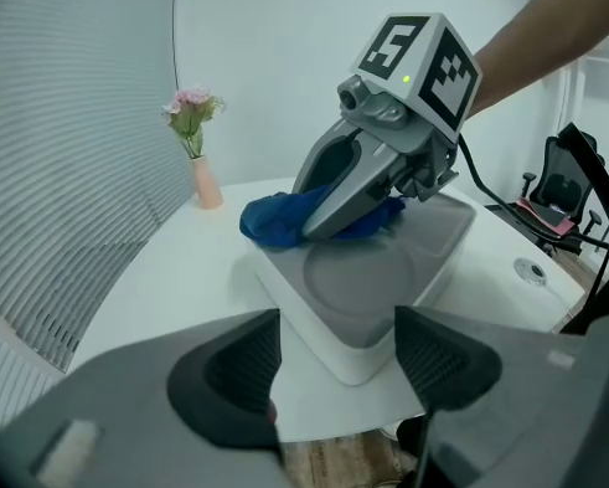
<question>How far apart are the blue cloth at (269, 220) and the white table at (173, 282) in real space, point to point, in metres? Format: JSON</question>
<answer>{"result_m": 0.233}</answer>
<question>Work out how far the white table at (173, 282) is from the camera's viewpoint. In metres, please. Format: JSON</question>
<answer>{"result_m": 0.275}</answer>
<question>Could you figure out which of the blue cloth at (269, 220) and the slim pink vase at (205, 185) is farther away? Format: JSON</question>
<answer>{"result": "slim pink vase"}</answer>
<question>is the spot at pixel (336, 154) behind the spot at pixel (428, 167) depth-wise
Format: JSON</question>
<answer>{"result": true}</answer>
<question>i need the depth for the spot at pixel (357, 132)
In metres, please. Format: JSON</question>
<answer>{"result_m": 0.141}</answer>
